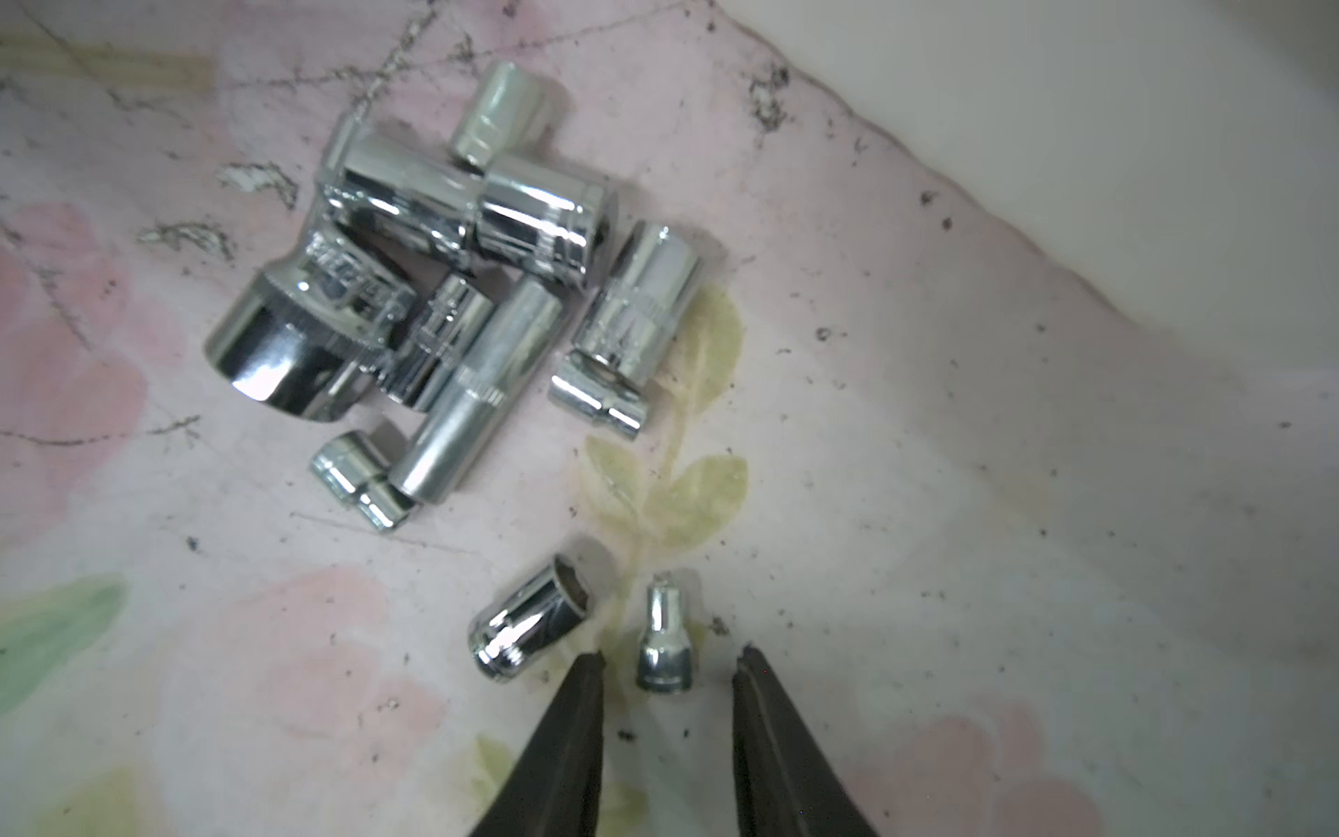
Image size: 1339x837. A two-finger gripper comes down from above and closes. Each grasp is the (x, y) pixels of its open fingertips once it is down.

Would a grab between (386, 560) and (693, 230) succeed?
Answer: Yes

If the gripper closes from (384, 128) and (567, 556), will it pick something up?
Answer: No

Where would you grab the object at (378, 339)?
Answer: [[284, 443], [653, 188]]

